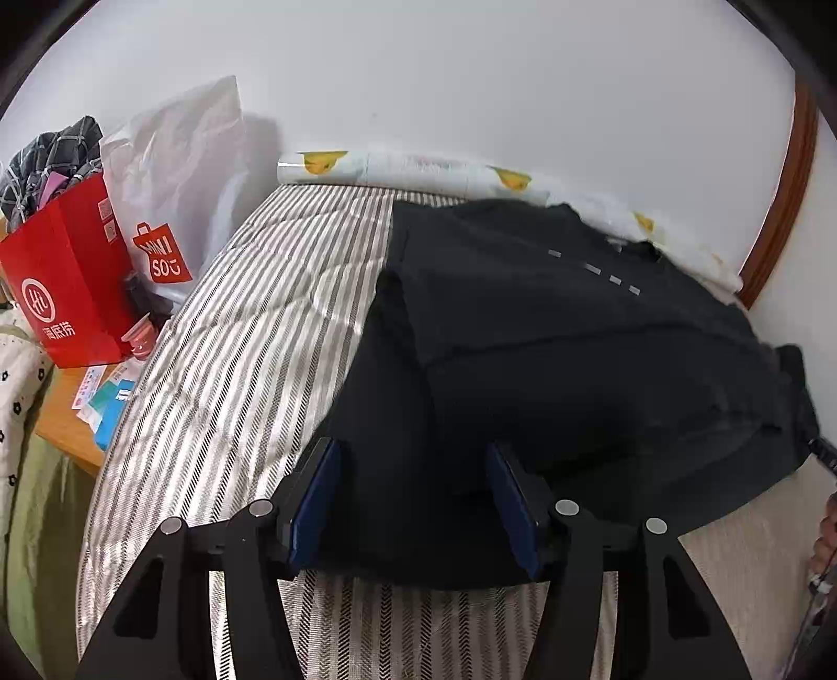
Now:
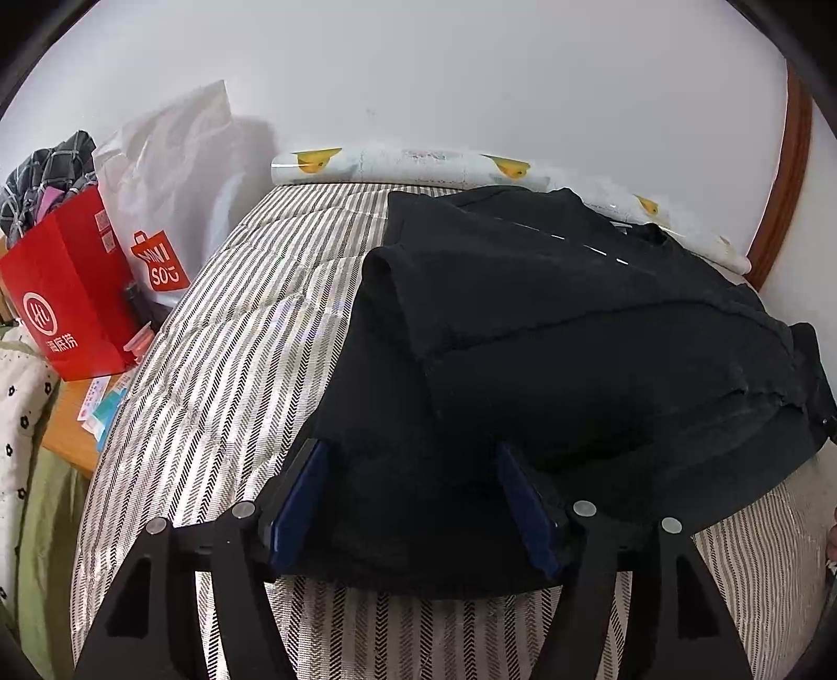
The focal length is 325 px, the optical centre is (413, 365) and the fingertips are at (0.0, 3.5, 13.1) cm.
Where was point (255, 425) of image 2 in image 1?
[265, 425]
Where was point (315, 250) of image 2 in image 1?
[321, 255]
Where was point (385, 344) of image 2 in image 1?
[392, 352]
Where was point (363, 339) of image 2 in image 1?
[372, 347]
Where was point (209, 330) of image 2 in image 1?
[218, 330]
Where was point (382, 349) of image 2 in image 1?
[388, 357]
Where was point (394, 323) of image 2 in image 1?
[401, 332]
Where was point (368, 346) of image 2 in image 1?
[377, 353]
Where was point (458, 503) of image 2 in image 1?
[457, 505]
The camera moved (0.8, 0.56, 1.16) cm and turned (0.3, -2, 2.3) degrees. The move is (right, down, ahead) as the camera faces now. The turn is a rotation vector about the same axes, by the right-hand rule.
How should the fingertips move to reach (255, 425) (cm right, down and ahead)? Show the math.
Match in image 1: (265, 425)
Lens distortion: too large to triangulate
Depth by eye ~ 13.6 cm
Right of the camera ~ -7.3 cm
Down from the camera ~ 2.7 cm
Offset = (right, down, depth) - fingertips = (-7.3, 2.7, 13.6) - (0.0, 3.5, 13.1) = (-7.3, -0.8, 0.5) cm
Between the fingers? no
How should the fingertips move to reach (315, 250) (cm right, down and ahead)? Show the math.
Match in image 1: (321, 255)
Lens distortion: too large to triangulate
Depth by eye ~ 23.3 cm
Right of the camera ~ -7.6 cm
Down from the camera ~ -8.9 cm
Offset = (right, down, depth) - fingertips = (-7.6, -8.9, 23.3) - (0.0, 3.5, 13.1) = (-7.6, -12.4, 10.2) cm
Between the fingers? no
